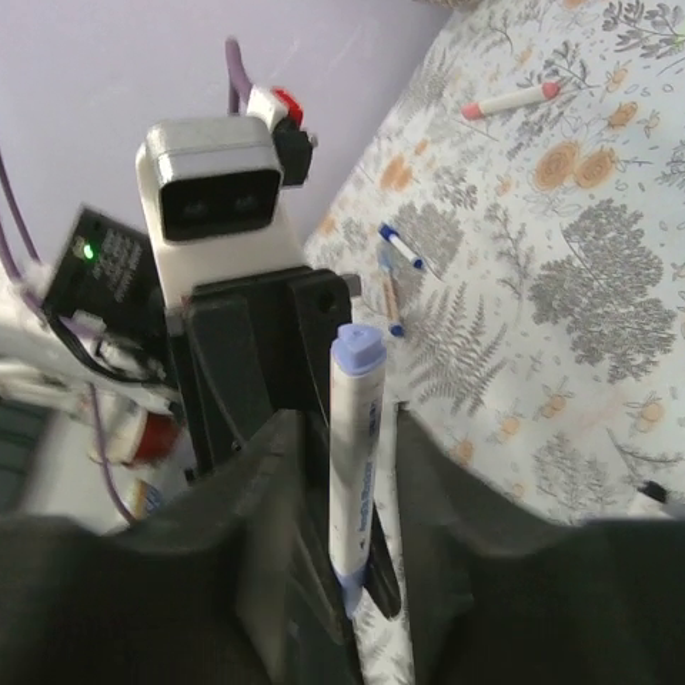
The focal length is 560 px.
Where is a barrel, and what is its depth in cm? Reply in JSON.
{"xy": [356, 457], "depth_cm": 14.4}
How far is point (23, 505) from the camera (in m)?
2.352
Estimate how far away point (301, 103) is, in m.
0.755
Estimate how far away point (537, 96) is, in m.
0.452
